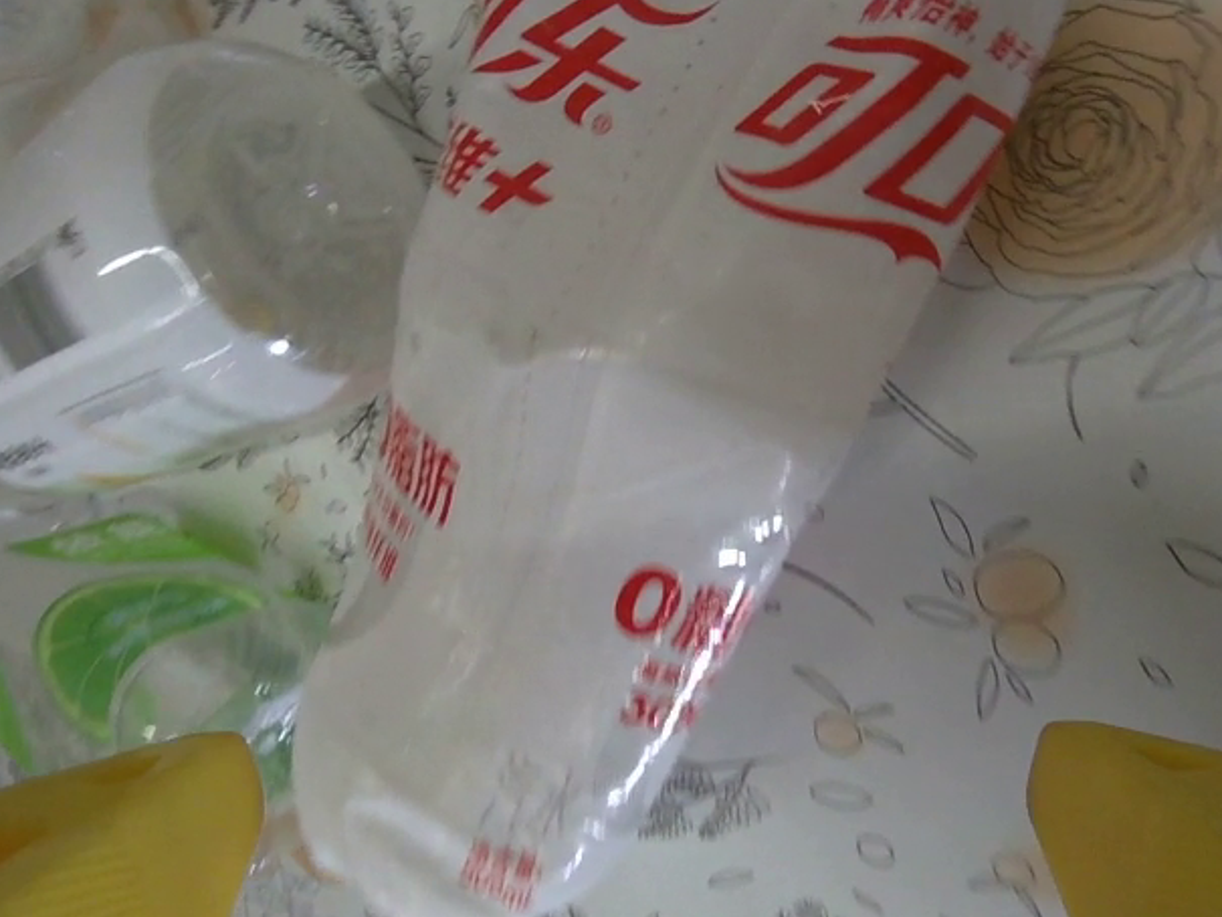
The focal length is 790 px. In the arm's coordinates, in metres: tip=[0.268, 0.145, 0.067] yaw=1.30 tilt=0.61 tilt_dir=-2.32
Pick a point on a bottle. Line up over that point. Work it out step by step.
Bottle: at (685, 235)
Where the gripper would land: (808, 619)
Offset right in the picture ≈ 0.000 m
Offset up in the picture ≈ 0.062 m
Picture right, in the arm's axes = (cos(yaw), sin(yaw)) = (cos(1.30), sin(1.30)) = (0.267, 0.964)
Picture up, in the arm's axes = (-sin(yaw), cos(yaw)) = (-0.964, 0.267)
Move = offset right · picture right + offset up · picture up = 0.000 · (0.267, 0.964) + 0.062 · (-0.964, 0.267) = (-0.060, 0.017) m
Goal = tip + move = (0.268, 0.145) + (-0.060, 0.017) = (0.208, 0.162) m
Length of the move = √((-0.060)² + 0.017²) = 0.062 m
Already lined up (within 0.02 m)? 0.062 ≥ 0.02, so no
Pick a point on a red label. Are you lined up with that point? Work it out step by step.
Red label: at (817, 99)
Where the gripper would land: (808, 619)
Offset right in the picture ≈ 0.015 m
Offset up in the picture ≈ 0.076 m
Picture right, in the arm's axes = (cos(yaw), sin(yaw)) = (cos(1.30), sin(1.30)) = (0.267, 0.964)
Picture up, in the arm's axes = (-sin(yaw), cos(yaw)) = (-0.964, 0.267)
Move = offset right · picture right + offset up · picture up = 0.015 · (0.267, 0.964) + 0.076 · (-0.964, 0.267) = (-0.069, 0.035) m
Goal = tip + move = (0.268, 0.145) + (-0.069, 0.035) = (0.199, 0.180) m
Length of the move = √((-0.069)² + 0.035²) = 0.077 m
Lined up (within 0.02 m)? 0.077 ≥ 0.02, so no
